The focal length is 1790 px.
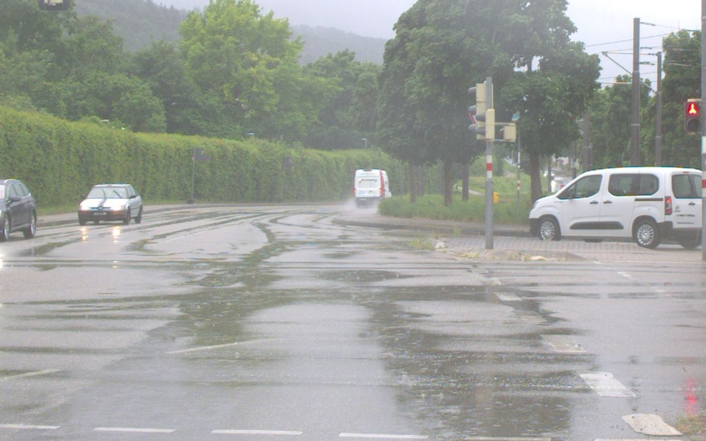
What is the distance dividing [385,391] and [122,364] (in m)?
2.72

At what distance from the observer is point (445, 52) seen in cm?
5273

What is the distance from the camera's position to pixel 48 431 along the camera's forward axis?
407 inches

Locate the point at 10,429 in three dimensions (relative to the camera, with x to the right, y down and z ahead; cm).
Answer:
(-199, 121, 1045)

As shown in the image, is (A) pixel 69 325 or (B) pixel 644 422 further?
(A) pixel 69 325

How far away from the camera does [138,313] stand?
18.9 m

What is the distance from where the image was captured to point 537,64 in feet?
182

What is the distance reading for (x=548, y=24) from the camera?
52.4 meters

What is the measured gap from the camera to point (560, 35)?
5251 cm

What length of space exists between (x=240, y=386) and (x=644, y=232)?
28.2 meters

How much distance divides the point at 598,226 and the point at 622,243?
136 inches

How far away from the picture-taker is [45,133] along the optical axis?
71401 millimetres

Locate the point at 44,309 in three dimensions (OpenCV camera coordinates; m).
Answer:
(-3.28, 0.94, 19.05)

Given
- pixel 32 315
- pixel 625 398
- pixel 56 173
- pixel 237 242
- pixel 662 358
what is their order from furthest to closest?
pixel 56 173, pixel 237 242, pixel 32 315, pixel 662 358, pixel 625 398

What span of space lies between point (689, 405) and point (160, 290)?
12027 mm

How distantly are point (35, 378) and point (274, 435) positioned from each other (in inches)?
126

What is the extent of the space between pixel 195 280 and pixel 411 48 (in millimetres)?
40708

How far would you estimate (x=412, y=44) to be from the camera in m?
64.1

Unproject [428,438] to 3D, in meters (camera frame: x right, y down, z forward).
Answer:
(0.42, 1.23, 10.12)

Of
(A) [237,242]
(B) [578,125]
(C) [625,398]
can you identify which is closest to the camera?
(C) [625,398]

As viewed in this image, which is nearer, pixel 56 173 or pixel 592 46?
pixel 592 46

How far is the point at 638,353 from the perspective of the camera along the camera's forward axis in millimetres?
14913

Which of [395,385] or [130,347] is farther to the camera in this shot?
[130,347]
